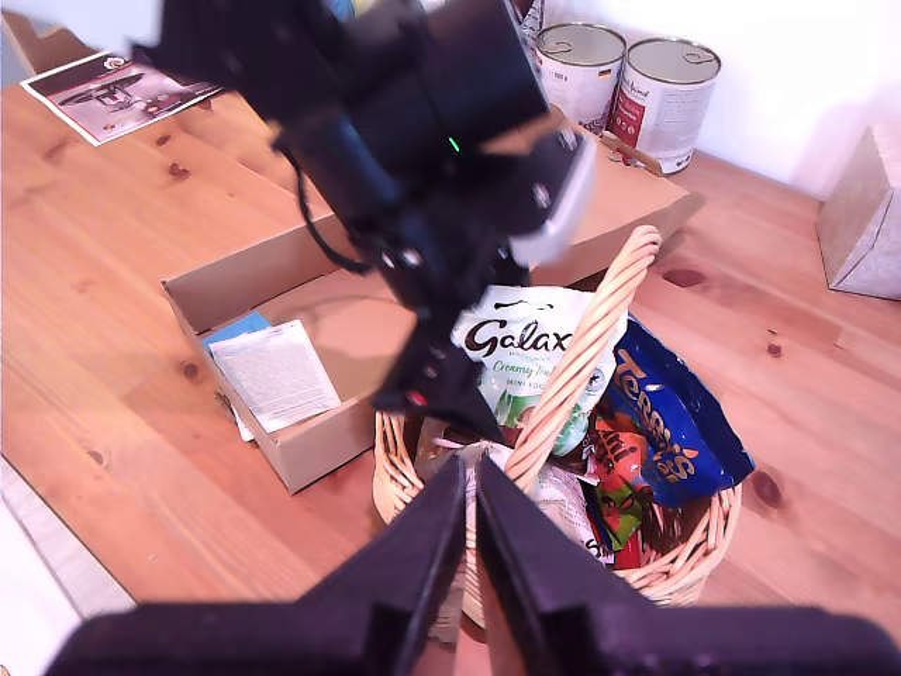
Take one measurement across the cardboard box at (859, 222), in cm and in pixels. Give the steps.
Physical size ~ 14.7 cm
Edges: (859, 144), (859, 292)
Apparent size = 292 - 144 = 148 px
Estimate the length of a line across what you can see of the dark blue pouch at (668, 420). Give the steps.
Physical size ~ 9.8 cm
Edges: (621, 340), (711, 493)
Apparent size = sqrt((711 - 621)**2 + (493 - 340)**2) = 178 px
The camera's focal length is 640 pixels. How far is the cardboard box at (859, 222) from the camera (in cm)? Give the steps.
Distance = focal length * physical size / apparent size = 640 * 14.7 / 148 = 63.6 cm
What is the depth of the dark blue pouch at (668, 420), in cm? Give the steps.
Distance = focal length * physical size / apparent size = 640 * 9.8 / 178 = 35.2 cm
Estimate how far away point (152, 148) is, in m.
0.774
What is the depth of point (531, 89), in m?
0.253
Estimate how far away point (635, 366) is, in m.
0.375
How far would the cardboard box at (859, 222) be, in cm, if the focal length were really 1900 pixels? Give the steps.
Distance = focal length * physical size / apparent size = 1900 * 14.7 / 148 = 188.7 cm
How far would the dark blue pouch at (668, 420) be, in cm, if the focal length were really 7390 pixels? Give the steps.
Distance = focal length * physical size / apparent size = 7390 * 9.8 / 178 = 406.9 cm
